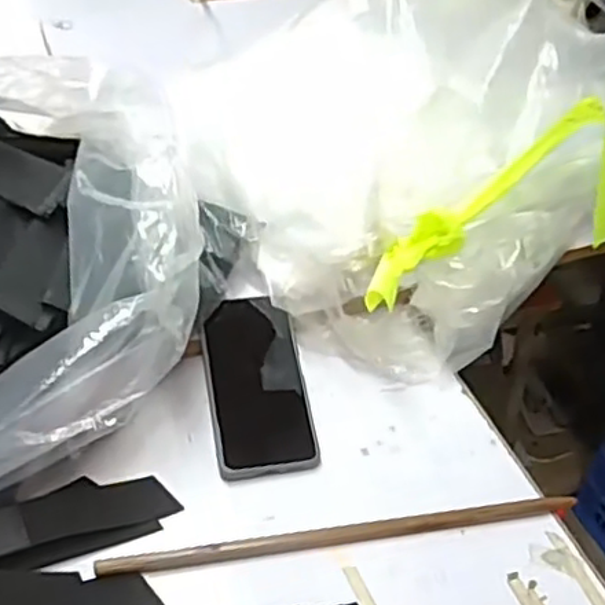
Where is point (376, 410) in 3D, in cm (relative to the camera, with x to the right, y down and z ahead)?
(6.1, 8.9, 65.2)

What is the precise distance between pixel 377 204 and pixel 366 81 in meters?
0.121

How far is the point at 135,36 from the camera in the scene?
3.454ft

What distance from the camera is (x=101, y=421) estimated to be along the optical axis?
0.559 m

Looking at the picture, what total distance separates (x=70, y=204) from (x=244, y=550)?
28.5 cm

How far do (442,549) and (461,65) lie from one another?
386 millimetres

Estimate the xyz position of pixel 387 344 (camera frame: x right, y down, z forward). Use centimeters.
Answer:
(7.2, 3.6, 68.2)

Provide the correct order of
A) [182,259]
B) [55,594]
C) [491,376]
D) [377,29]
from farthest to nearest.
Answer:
[491,376]
[377,29]
[182,259]
[55,594]

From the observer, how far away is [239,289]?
2.364ft

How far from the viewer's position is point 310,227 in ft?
2.133

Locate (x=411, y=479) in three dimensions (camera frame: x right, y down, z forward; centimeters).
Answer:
(8.4, 13.6, 60.3)

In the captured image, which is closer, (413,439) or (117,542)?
(117,542)

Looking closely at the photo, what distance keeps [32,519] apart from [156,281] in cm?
18.8

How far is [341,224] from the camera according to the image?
632 millimetres

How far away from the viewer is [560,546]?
0.565 meters

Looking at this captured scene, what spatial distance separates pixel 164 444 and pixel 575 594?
32.4cm

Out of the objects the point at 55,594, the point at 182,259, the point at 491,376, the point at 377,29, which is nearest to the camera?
the point at 55,594

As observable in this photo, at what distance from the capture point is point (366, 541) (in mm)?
567

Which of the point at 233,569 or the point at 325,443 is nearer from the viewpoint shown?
the point at 233,569

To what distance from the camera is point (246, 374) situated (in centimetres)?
76.1

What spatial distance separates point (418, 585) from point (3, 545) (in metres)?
0.286

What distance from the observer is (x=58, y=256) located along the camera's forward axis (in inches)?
23.60
